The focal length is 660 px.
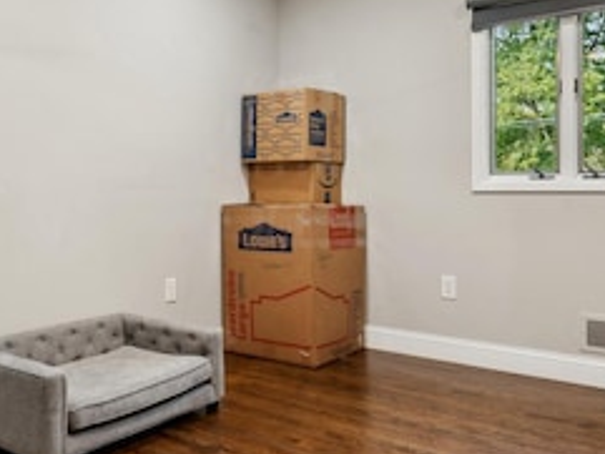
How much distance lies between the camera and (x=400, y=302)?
14.7 ft

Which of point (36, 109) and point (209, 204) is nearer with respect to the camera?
point (36, 109)

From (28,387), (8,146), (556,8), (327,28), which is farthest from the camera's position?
(327,28)

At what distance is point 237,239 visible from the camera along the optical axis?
4269 mm

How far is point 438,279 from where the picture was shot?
437 cm

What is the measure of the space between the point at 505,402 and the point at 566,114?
163cm

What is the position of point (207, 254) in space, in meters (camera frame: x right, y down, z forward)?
(-0.64, 0.17, 4.24)

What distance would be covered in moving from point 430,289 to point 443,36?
1.57 meters

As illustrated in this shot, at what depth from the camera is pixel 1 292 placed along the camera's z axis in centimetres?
288

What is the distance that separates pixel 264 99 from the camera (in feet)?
14.2

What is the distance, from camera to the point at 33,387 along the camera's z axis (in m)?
2.31

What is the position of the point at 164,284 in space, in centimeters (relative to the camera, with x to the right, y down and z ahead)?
(-85, 34, 389)

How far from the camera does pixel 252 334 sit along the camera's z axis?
14.0 ft

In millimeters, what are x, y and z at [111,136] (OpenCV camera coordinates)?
(-1063, -500, 3488)

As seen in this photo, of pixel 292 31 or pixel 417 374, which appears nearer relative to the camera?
pixel 417 374

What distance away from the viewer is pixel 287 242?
13.4 feet

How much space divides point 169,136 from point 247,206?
705 millimetres

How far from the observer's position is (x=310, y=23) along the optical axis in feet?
15.5

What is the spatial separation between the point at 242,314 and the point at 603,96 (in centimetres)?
239

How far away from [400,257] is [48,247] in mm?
2302

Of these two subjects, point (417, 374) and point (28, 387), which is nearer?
point (28, 387)

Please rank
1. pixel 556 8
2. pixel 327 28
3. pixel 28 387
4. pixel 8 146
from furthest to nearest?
pixel 327 28 > pixel 556 8 > pixel 8 146 > pixel 28 387

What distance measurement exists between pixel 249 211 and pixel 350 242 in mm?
674
